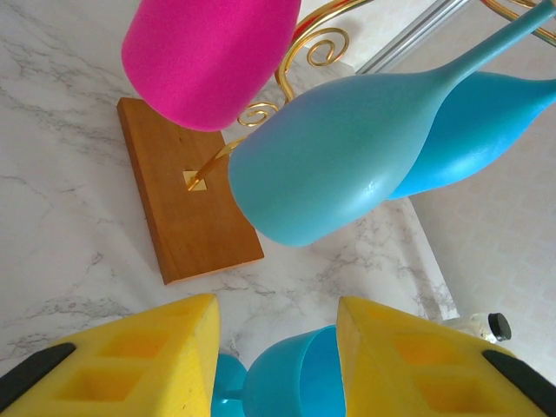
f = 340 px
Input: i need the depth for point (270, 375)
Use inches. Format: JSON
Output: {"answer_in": 8.5}
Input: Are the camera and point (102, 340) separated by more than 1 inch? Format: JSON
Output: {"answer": true}
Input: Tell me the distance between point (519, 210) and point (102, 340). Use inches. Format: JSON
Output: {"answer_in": 30.2}
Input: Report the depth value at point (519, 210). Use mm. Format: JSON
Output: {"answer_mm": 647}
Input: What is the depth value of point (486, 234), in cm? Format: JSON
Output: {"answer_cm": 68.9}
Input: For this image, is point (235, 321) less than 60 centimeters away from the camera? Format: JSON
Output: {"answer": true}
